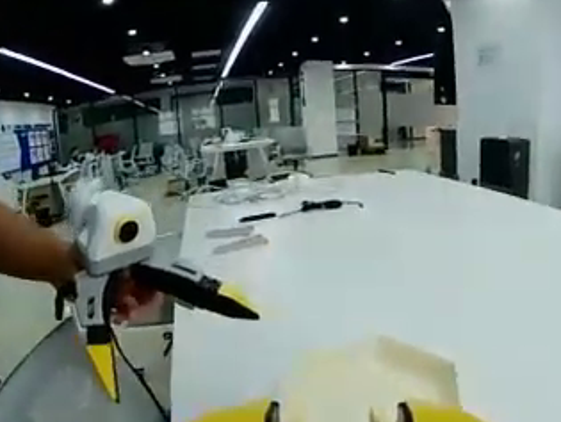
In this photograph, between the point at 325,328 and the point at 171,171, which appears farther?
the point at 171,171

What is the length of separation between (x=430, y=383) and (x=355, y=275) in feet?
1.182

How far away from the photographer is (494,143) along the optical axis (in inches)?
99.28

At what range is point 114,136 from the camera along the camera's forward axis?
6.388m

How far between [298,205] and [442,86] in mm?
2959

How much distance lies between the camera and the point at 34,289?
2953 mm

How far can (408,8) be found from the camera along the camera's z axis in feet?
13.895

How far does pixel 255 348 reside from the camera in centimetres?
52.7

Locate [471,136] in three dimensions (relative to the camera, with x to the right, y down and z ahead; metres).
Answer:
(1.719, -0.721, 3.091)

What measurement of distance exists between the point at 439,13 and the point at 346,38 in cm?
172.9

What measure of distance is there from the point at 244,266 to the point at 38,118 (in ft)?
23.916

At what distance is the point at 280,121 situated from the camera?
6.294 m

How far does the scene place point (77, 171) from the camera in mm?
5488

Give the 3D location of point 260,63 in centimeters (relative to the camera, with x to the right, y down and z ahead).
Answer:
(-40.6, -257.1, 621.2)

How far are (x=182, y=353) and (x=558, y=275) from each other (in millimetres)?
718

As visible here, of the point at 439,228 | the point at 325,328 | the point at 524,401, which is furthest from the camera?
the point at 439,228

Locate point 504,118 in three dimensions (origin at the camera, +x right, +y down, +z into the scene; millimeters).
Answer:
(1822, -814, 2654)

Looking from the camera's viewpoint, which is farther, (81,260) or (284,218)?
(284,218)

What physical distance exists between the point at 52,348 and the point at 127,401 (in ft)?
0.370

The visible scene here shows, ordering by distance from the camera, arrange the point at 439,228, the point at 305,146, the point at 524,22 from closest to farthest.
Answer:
the point at 439,228 → the point at 524,22 → the point at 305,146

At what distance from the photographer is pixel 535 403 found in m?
0.316

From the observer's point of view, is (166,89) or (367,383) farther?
(166,89)

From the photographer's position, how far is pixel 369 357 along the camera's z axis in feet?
1.474
